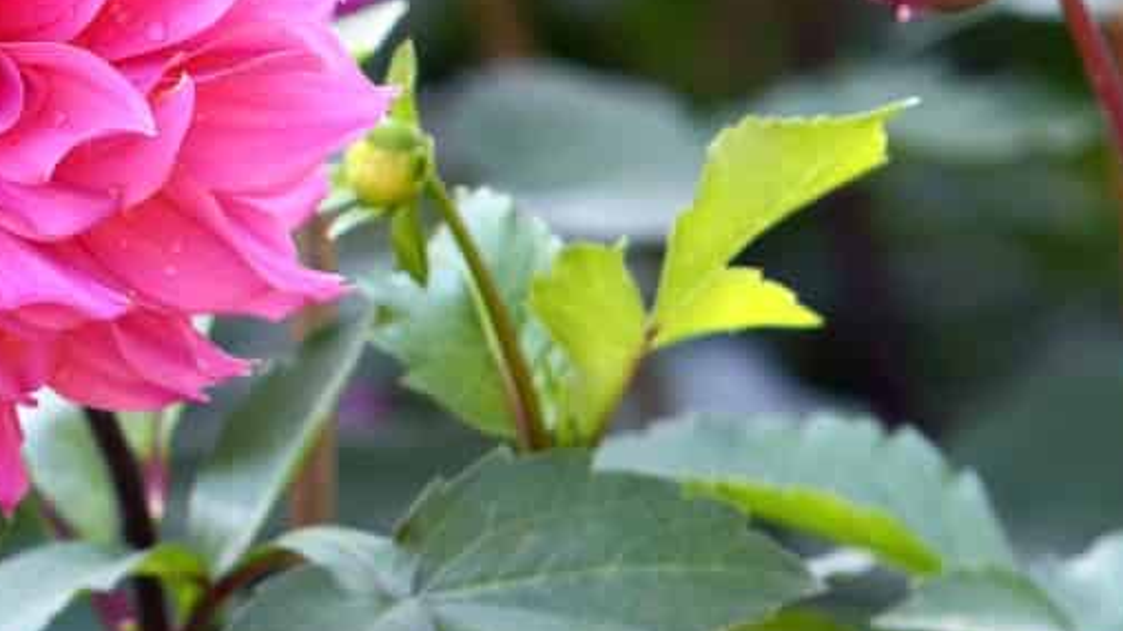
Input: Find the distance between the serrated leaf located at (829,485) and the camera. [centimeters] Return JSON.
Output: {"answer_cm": 74.3}
